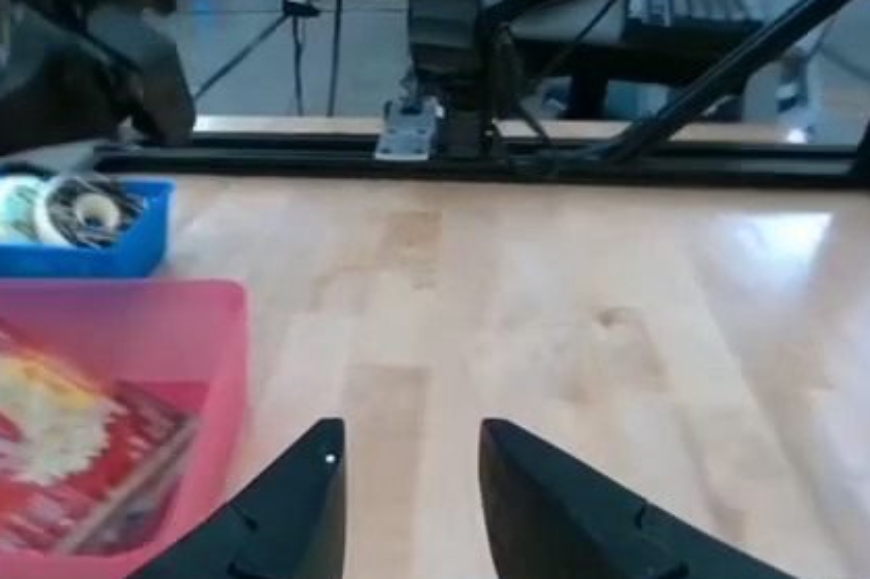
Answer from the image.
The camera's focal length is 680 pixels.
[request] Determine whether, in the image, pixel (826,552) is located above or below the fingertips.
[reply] below
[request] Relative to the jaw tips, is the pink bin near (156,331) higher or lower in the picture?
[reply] higher
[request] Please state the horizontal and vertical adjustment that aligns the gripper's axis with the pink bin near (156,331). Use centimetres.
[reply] 11.6cm to the left / 7.3cm down
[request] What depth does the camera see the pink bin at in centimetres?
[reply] about 37.1cm
